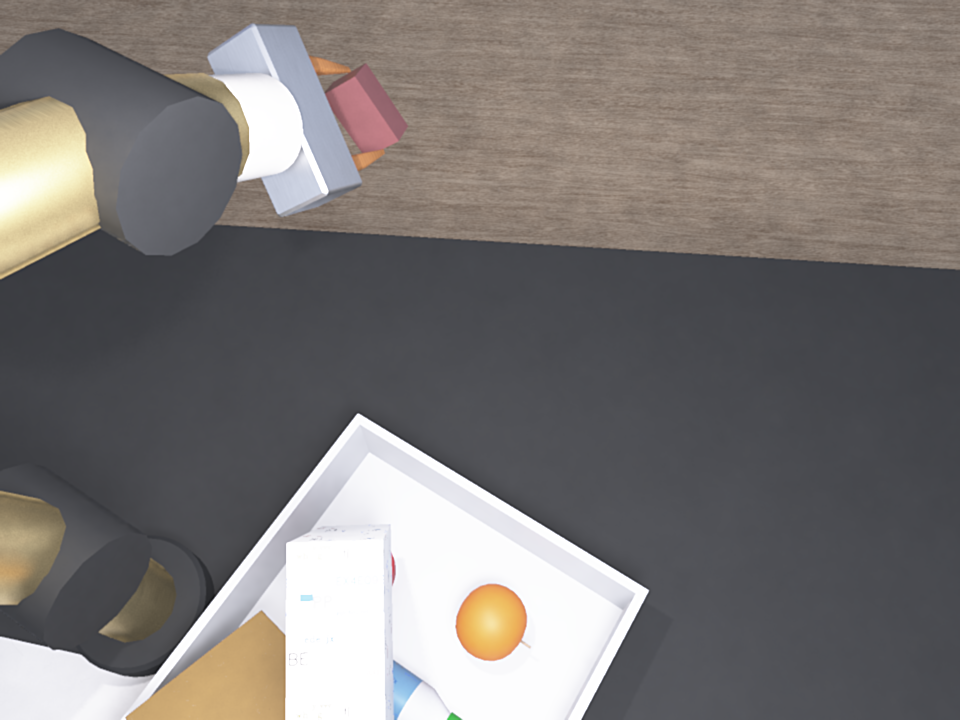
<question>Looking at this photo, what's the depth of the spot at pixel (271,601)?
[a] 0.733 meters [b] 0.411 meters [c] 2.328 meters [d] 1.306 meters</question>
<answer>a</answer>
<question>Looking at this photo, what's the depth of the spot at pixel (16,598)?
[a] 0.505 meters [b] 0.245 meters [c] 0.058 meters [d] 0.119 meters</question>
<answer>a</answer>
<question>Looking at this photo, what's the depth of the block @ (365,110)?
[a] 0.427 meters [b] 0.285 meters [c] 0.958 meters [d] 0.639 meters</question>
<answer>d</answer>
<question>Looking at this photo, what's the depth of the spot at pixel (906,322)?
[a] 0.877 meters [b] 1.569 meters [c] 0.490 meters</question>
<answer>a</answer>
